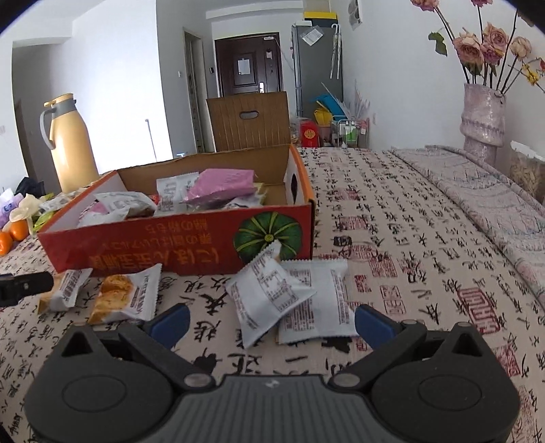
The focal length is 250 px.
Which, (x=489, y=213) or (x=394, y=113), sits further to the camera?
(x=394, y=113)

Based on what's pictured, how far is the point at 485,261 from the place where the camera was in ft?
0.70

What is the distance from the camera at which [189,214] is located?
0.19 m

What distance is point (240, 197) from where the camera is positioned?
0.23 m

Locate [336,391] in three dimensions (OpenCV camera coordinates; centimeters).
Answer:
(1.5, 3.5, 5.3)

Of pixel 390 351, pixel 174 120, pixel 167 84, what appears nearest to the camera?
pixel 390 351

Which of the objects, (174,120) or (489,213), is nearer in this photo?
(489,213)

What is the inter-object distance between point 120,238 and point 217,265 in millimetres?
96

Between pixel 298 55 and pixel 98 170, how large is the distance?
284.3 cm

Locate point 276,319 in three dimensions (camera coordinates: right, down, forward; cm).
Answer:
(0.2, 4.8, 16.4)

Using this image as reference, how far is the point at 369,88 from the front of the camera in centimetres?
158.2

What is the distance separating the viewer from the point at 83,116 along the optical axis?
2.20 meters

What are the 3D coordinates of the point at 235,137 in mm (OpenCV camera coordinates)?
(-179, -506, 1099)

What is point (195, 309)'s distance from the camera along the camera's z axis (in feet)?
0.66

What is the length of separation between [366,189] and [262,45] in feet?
15.08

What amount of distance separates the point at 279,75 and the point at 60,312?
4728mm

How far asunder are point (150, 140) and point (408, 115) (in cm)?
256.9

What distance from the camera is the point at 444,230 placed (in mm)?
271

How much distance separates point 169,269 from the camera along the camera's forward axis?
22.9 centimetres

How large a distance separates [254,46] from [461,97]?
167.63 inches

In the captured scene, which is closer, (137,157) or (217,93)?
(137,157)

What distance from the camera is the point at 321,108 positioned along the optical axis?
237.5 centimetres

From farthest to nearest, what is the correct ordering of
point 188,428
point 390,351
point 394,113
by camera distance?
point 394,113 > point 390,351 > point 188,428
